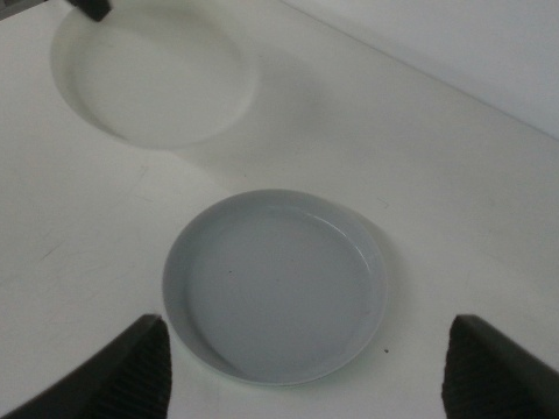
how far in front of the tool tip is the grey bowl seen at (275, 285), along the approach
Answer in cm. Round it. -> 29 cm
Relative to the hand, does the grey bowl fall on the left or right? -> left
